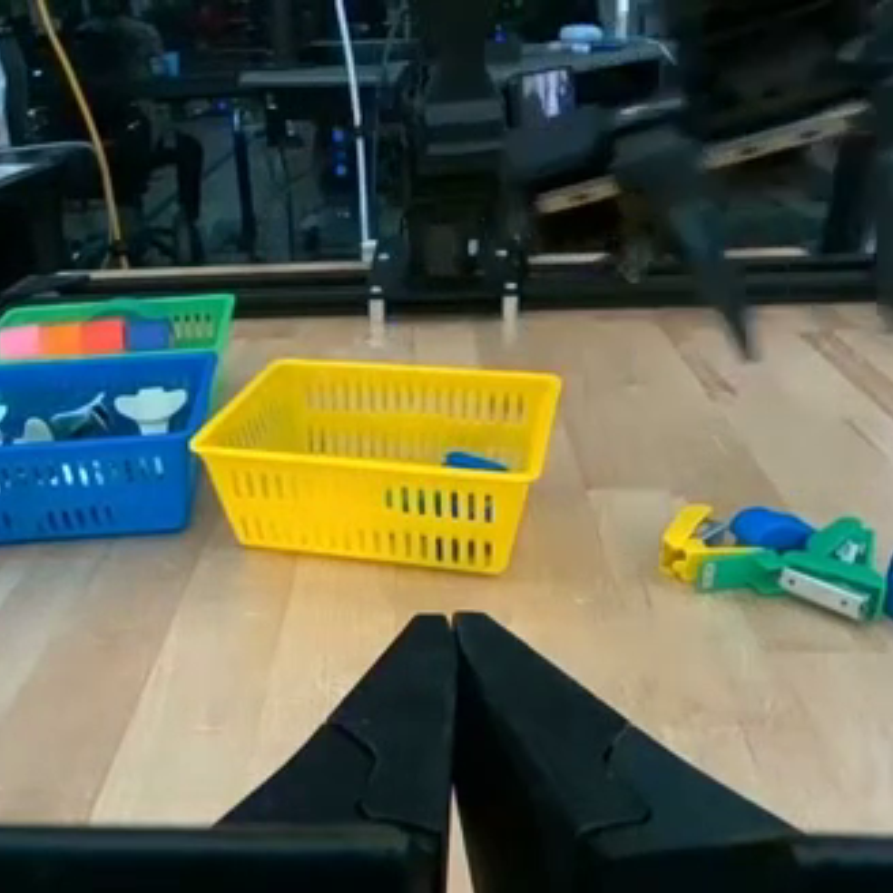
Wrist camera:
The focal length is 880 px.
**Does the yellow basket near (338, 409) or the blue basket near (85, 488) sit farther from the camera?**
the yellow basket

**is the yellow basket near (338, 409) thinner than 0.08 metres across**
nope

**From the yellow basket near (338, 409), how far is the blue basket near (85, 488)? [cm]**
14.3 centimetres

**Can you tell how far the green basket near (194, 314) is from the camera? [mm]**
587 millimetres

